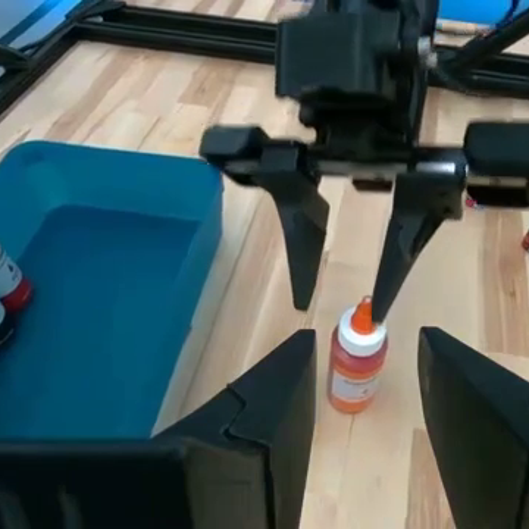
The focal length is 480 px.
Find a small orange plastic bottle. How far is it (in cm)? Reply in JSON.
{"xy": [356, 362], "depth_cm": 27.1}
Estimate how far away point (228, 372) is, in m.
0.357
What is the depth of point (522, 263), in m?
0.431
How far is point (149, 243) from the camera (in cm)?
42.9
